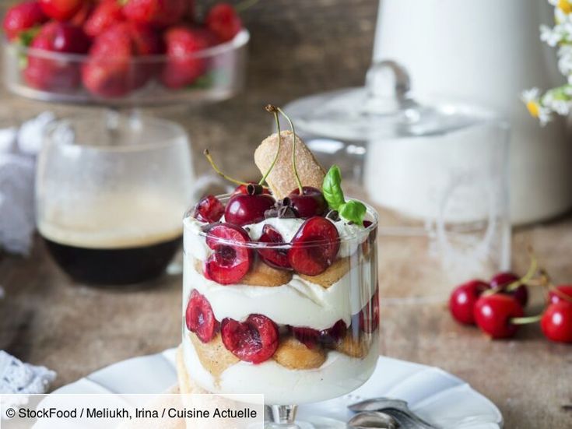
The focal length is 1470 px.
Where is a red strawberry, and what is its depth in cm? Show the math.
Pixel: (119, 60)
Endpoints: (91, 92), (149, 27)
Size in pixels = √((149 − 91)² + (92 − 27)²) = 87 px
Actual size ≈ 5.0 cm
Distance = focal length × actual size / size in pixels = 1470 × 5.0 / 87 = 84.5 cm
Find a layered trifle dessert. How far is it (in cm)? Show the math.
Pixel: (280, 283)
Endpoints: (275, 110), (275, 404)
Size in pixels = 404 − 110 = 294 px
Actual size ≈ 11.8 cm
Distance = focal length × actual size / size in pixels = 1470 × 11.8 / 294 = 59.0 cm
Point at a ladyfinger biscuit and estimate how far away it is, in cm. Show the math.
Pixel: (284, 164)
Endpoints: (259, 145), (321, 187)
Size in pixels = √((321 − 259)² + (187 − 145)²) = 75 px
Actual size ≈ 3.1 cm
Distance = focal length × actual size / size in pixels = 1470 × 3.1 / 75 = 60.8 cm
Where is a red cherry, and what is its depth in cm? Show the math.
Pixel: (227, 254)
Endpoints: (227, 223), (228, 283)
Size in pixels = √((228 − 227)² + (283 − 223)²) = 60 px
Actual size ≈ 2.4 cm
Distance = focal length × actual size / size in pixels = 1470 × 2.4 / 60 = 58.8 cm
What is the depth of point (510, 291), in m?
0.774
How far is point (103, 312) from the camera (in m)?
0.780
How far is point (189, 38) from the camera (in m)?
0.851
